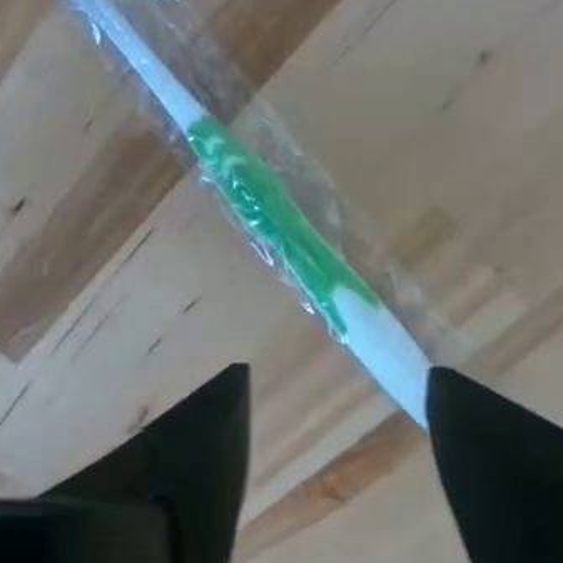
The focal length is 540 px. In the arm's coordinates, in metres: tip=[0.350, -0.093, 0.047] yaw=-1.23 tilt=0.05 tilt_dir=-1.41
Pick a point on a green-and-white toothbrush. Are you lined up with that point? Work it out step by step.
Green-and-white toothbrush: pixel (366, 326)
Spot straight below the gripper: (317, 323)
Gap right in the image ≈ 0.011 m
Gap up in the image ≈ 0.002 m
Image right, in the arm's axes = (cos(yaw), sin(yaw)) = (cos(-1.23), sin(-1.23)) = (0.334, -0.942)
Image up, in the arm's axes = (-sin(yaw), cos(yaw)) = (0.942, 0.334)
Move = gap right × image right + gap up × image up = 0.011 × (0.334, -0.942) + 0.002 × (0.942, 0.334) = (0.006, -0.010) m
Target = tip + move = (0.350, -0.093) + (0.006, -0.010) = (0.356, -0.103) m
Distance to move = √(0.006² + (-0.010)²) = 0.012 m
Lined up (within 0.02 m)? 0.012 < 0.02, so yes
